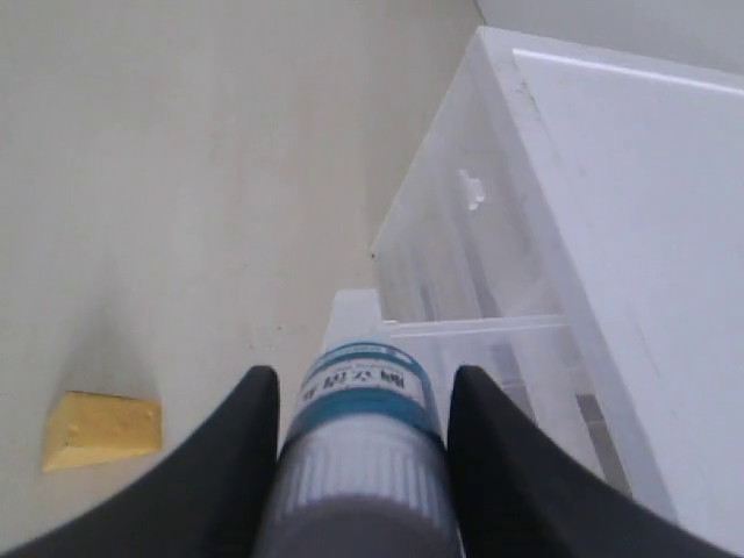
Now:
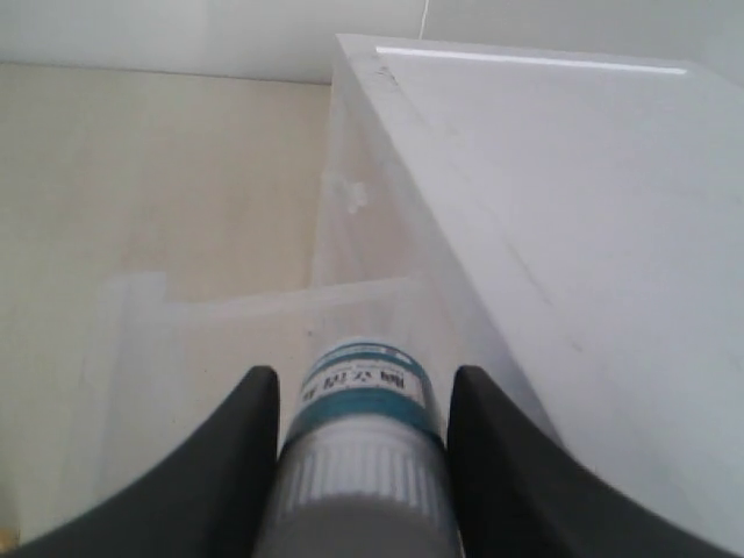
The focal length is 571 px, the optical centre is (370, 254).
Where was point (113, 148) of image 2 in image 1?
[186, 21]
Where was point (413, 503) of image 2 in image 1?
moved
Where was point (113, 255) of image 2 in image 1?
[203, 150]
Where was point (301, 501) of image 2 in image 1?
moved
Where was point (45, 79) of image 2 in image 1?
out of view
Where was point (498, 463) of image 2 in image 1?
on the gripper
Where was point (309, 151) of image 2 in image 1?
[371, 50]
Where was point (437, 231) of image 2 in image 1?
[581, 291]
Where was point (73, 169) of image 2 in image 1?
[152, 44]
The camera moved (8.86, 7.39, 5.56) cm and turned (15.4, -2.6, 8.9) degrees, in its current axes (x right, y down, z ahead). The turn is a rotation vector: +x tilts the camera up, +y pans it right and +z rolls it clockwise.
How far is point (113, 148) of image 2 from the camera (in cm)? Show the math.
Match in image 1: (186, 21)
Lens distortion: small
With the camera's turn undone = (186, 21) rotated by (-15.4, 2.6, -8.9) degrees = (205, 214)
Parallax in x = 205 - 113 = 92 px
Pixels from centre = 205 - 370 = -165 px
Depth = (focal length * move right - pixels from centre * move ahead) / parallax = (571 * 8.86 - (-165) * 5.56) / 92 = (5059.06 - (-917.4)) / 92 = 5976.46 / 92 = 65.0 cm
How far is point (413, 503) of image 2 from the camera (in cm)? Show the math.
Match in image 1: it moved, so can't triangulate
Depth ~ 8.5 cm
